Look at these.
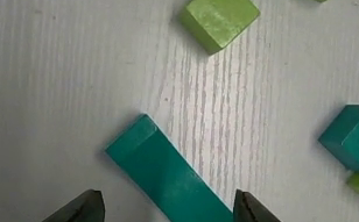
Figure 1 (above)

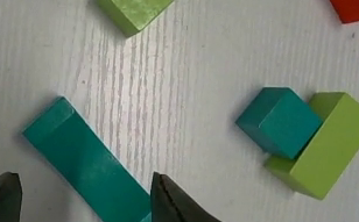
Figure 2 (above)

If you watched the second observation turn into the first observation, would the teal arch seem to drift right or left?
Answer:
right
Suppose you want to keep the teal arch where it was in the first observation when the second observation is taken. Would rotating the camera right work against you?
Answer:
yes
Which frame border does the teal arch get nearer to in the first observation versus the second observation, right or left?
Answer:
right
